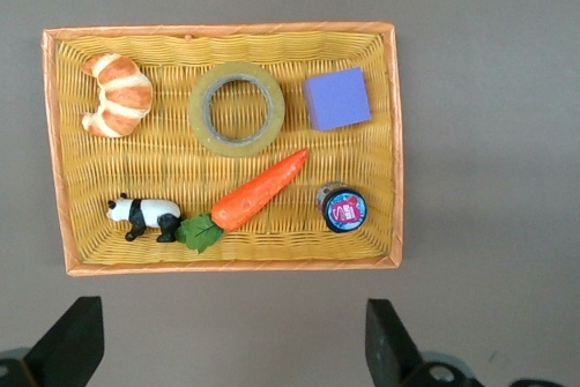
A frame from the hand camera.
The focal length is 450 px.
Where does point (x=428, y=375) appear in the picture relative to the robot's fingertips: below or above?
Below
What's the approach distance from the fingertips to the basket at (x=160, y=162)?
16.0 inches
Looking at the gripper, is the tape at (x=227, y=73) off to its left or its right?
Left
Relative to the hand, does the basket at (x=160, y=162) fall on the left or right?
Left
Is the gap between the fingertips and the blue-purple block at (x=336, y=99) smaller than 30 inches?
Yes
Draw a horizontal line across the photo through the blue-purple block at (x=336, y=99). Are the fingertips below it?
Yes
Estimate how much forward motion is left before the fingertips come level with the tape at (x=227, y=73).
14.4 inches
